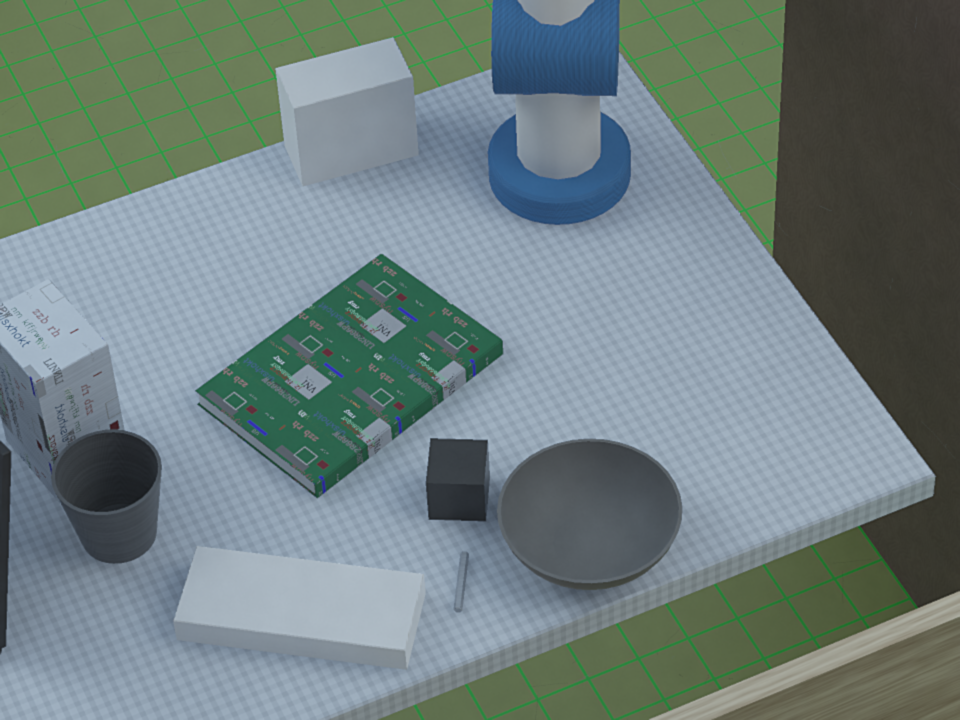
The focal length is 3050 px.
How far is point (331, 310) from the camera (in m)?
2.654
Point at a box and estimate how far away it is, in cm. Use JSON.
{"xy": [300, 607], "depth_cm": 243.0}
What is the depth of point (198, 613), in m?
2.430
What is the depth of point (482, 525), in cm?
251.3
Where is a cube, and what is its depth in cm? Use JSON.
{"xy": [458, 479], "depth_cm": 248.4}
